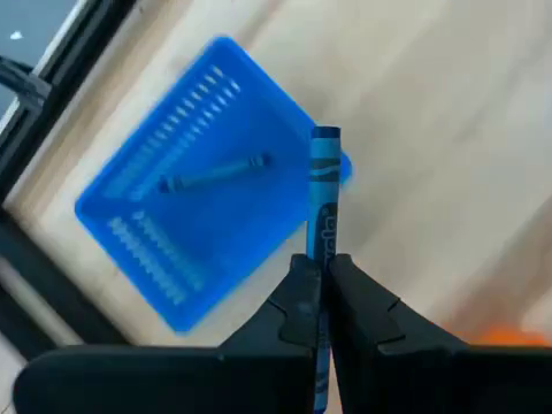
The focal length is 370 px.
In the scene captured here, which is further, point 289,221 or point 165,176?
point 165,176

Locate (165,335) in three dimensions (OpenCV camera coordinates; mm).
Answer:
(-90, 105, 305)

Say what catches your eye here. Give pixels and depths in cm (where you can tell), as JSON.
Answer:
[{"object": "blue basket", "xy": [196, 224], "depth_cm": 29.1}, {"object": "blue crayon", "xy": [323, 190]}]

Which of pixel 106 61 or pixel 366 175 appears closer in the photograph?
pixel 366 175

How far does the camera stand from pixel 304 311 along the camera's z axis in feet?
0.230

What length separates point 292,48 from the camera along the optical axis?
0.264 metres

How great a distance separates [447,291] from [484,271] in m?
0.027

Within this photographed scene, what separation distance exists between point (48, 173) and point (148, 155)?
12.4 cm

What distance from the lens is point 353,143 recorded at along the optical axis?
257 mm

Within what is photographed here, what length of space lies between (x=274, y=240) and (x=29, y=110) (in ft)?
0.744

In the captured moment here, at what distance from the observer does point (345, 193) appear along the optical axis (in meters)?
0.261

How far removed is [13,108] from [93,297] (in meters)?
0.164

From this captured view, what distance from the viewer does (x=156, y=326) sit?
1.005ft

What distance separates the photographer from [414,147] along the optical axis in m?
0.248

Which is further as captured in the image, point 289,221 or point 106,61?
point 106,61

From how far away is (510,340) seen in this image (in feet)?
0.785

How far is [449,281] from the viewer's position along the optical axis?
248 mm

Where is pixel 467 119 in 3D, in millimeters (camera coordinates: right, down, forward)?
(125, -57, 238)
